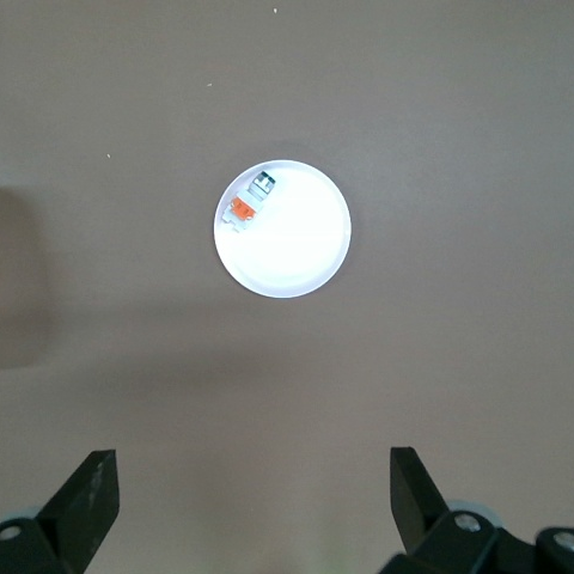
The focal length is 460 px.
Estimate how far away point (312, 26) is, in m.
0.608
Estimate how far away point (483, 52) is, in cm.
61.1
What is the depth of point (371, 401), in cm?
67.1
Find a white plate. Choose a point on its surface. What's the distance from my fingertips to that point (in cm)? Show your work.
Where the fingertips would meet: pixel (254, 457), depth ≈ 16.4 cm
White plate: pixel (300, 251), depth ≈ 64.0 cm
Ahead = object depth - fingertip depth = 64.0 - 16.4 = 47.6 cm
Right of the fingertips ≈ 3.2 cm
Down from the fingertips ≈ -11.1 cm
Distance = √(ahead² + right² + down²) = √(47.6² + 3.2² + (-11.1)²) = 49.0 cm
